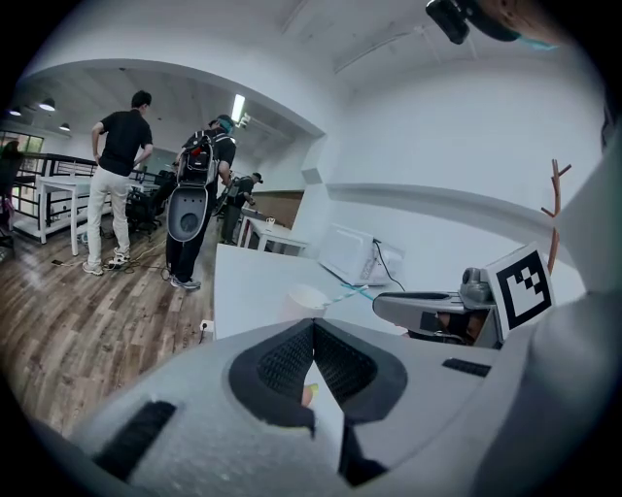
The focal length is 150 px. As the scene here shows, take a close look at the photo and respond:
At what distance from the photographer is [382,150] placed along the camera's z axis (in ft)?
3.723

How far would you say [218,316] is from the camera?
0.237m

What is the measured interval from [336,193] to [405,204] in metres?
0.856

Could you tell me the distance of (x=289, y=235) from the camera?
1642 mm

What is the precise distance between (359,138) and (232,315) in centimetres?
190.5

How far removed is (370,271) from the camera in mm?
669

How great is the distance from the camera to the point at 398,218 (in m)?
1.077

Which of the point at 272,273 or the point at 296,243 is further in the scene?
the point at 296,243

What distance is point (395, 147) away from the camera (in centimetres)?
103.4

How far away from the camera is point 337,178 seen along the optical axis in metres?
1.547

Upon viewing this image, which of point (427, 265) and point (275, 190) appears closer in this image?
point (427, 265)

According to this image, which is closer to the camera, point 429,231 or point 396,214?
point 429,231

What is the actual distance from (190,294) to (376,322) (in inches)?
58.88

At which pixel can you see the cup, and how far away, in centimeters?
[303,299], 25.4 centimeters

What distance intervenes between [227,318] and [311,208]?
67.64 inches

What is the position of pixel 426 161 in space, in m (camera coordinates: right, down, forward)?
(0.848, -0.641, 0.824)

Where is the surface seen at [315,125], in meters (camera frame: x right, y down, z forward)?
(0.053, -1.501, 1.486)

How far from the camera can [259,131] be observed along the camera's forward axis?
10.152 feet
